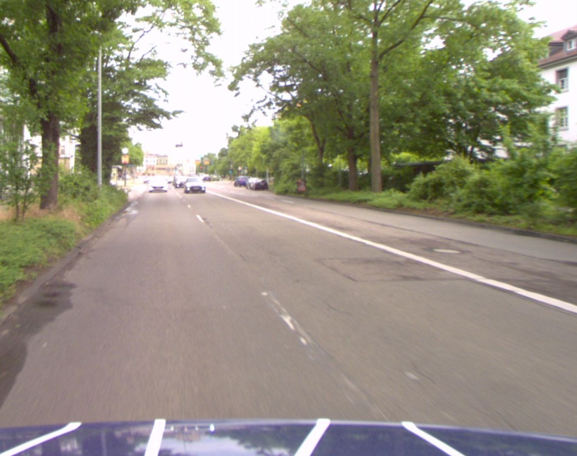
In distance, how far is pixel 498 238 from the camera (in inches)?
558

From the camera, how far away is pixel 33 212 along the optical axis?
11.1 metres

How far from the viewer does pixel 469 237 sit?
14083 millimetres

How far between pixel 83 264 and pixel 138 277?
5.33 feet

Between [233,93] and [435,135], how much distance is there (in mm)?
16129

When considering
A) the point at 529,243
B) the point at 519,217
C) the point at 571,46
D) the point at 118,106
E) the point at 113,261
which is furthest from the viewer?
the point at 571,46

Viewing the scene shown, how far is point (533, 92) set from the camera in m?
32.9

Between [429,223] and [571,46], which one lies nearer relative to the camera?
[429,223]

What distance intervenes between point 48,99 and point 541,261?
11.0 metres

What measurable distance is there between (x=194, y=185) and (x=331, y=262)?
34.0m

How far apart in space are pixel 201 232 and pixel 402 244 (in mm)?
4860

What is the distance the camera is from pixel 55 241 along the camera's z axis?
9.13m

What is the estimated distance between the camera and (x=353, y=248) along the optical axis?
1047cm

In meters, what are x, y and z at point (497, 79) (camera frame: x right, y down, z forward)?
(11.44, -8.69, 31.46)

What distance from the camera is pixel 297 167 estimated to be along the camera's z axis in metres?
44.0

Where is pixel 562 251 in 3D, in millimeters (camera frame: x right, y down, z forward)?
(5383, 402, 12047)

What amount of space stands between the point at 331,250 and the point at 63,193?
10.3 meters

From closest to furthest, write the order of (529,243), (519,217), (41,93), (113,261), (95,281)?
(95,281) → (113,261) → (41,93) → (529,243) → (519,217)

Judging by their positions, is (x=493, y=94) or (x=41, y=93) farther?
(x=493, y=94)

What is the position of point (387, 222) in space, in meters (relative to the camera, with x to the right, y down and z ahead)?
(2.88, -0.22, 16.93)

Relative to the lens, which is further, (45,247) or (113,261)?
(113,261)

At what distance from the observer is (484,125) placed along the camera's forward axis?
33.9 m

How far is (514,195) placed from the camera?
643 inches
